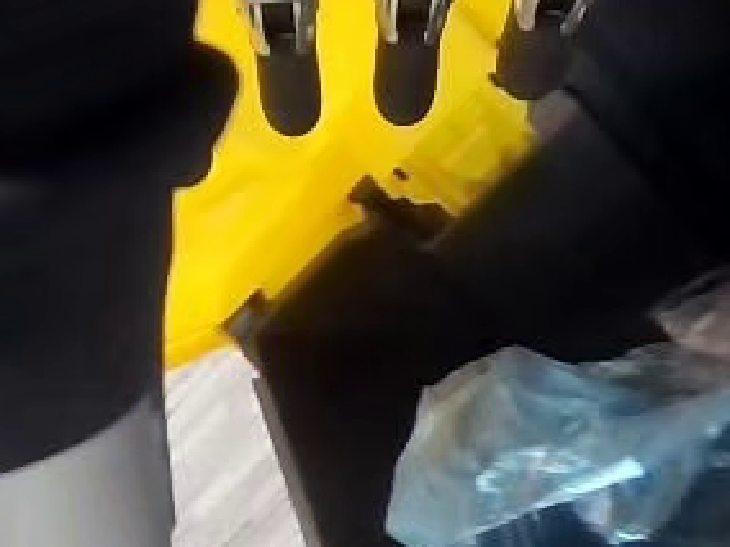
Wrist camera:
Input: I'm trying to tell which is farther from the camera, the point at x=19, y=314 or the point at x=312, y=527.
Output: the point at x=312, y=527
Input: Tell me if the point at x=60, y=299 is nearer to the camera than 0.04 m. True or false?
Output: false
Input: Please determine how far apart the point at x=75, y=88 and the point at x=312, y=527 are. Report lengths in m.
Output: about 0.317 m
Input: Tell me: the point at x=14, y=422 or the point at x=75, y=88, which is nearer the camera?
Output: the point at x=75, y=88
